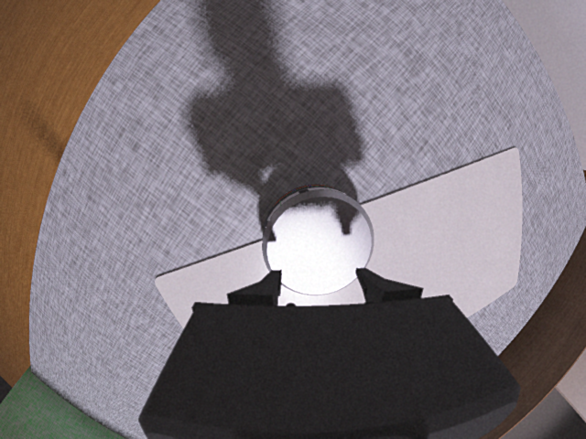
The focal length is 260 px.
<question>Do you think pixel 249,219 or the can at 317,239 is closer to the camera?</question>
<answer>the can at 317,239</answer>
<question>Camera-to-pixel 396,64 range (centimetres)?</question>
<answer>18.2 centimeters or so.</answer>
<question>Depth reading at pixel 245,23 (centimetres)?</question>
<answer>Around 16.4 centimeters.</answer>
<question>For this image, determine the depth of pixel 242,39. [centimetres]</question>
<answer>It's 16.8 centimeters away.</answer>
